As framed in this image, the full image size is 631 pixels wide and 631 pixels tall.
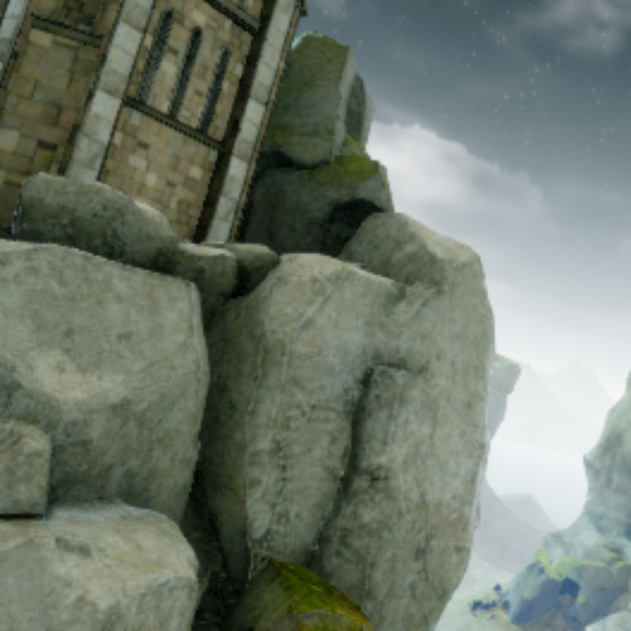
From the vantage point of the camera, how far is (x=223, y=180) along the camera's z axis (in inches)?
826

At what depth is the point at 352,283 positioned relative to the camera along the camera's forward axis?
18.1 m

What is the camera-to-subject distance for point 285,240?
78.6 ft

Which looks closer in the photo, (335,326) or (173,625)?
(173,625)

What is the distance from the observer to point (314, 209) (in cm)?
2358

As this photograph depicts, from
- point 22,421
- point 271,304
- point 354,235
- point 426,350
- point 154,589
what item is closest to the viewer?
point 154,589

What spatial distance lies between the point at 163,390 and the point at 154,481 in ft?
5.63

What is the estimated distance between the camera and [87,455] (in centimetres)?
1447

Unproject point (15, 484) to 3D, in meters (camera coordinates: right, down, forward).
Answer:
(-4.39, 2.50, 13.28)

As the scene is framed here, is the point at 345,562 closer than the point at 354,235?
Yes

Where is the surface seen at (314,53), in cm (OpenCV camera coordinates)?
(10, -891, 2578)

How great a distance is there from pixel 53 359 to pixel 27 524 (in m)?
2.85

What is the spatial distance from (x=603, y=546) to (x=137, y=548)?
51405 mm

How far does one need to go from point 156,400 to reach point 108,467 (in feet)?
4.50

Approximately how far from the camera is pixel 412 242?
69.3 ft

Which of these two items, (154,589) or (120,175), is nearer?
(154,589)

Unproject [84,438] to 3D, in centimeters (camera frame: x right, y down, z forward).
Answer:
(-371, 201, 1436)

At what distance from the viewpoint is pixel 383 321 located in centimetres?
1899

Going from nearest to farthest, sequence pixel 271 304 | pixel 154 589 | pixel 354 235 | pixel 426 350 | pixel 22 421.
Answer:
pixel 154 589 < pixel 22 421 < pixel 271 304 < pixel 426 350 < pixel 354 235

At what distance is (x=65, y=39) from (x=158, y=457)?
9551 millimetres

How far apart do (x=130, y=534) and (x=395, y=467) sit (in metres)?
6.72

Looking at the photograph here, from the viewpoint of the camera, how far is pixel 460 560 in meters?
20.5

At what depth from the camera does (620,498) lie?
60.5 meters
